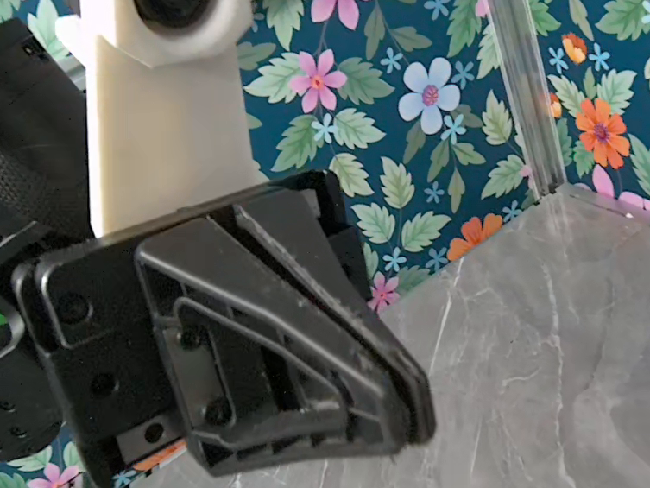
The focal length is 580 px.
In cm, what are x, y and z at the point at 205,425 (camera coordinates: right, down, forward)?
(-3.2, 4.6, 15.8)

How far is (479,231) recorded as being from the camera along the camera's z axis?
84.7 centimetres

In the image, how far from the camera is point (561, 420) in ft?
1.61

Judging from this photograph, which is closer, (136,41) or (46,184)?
(136,41)

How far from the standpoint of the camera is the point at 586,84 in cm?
68.9

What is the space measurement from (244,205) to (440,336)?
0.52 meters

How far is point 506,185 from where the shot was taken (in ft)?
2.75

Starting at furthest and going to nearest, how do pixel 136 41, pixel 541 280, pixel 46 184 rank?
pixel 541 280
pixel 46 184
pixel 136 41

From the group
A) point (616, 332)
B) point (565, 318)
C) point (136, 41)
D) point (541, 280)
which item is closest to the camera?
point (136, 41)

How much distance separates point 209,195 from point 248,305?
52 mm

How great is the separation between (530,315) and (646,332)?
0.383 feet

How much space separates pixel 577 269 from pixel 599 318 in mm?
83

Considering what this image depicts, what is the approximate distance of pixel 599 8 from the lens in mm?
619

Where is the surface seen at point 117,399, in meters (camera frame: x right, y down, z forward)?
(-0.056, 0.041, 0.163)

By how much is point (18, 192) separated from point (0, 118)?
23 millimetres

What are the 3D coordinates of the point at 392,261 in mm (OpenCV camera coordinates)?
(99, 24, 810)

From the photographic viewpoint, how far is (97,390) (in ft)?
0.54

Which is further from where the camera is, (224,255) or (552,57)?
(552,57)

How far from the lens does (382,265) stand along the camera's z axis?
80.7 cm

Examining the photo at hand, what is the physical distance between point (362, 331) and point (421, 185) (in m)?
0.68

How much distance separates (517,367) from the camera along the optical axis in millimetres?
561

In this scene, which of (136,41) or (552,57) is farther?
(552,57)

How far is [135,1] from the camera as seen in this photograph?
0.469ft
